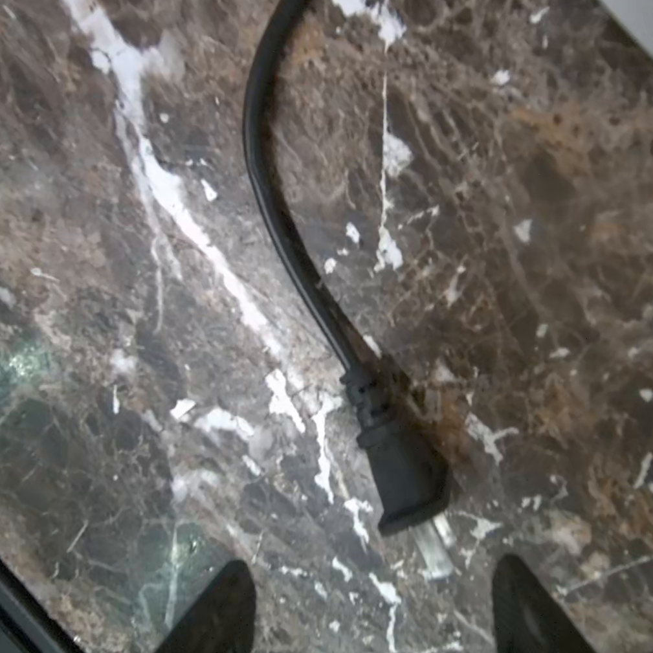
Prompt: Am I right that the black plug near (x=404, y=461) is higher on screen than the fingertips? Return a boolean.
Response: True.

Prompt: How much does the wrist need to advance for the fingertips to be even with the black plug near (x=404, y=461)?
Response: 21 millimeters ahead.

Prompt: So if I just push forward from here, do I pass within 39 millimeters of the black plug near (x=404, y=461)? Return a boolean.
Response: true

